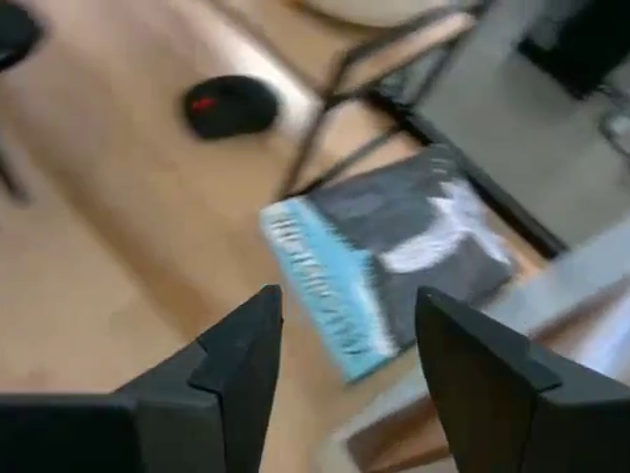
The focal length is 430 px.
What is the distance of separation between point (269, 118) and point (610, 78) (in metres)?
2.360

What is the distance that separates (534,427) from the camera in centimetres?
5.8

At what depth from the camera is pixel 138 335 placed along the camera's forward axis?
0.310 metres

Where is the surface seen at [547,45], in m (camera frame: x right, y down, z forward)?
(1.224, -1.002, 2.200)

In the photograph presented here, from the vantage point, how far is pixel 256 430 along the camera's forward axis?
7.9cm

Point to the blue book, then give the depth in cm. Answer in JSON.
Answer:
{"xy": [387, 256], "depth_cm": 36.8}

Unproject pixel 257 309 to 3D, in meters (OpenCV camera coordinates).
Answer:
(-0.012, 0.015, 0.090)

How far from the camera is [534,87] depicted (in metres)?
2.158

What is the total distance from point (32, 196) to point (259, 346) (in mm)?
340

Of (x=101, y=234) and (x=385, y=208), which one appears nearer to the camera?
(x=101, y=234)

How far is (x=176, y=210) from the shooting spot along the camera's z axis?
368 millimetres

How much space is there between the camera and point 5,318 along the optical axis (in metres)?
0.291

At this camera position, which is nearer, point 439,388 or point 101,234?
point 439,388

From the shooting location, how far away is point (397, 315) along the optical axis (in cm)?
34.2

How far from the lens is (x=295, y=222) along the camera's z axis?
1.179 ft

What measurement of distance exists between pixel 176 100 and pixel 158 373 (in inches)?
16.16

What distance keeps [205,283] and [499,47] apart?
95.20 inches

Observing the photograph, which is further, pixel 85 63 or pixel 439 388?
pixel 85 63
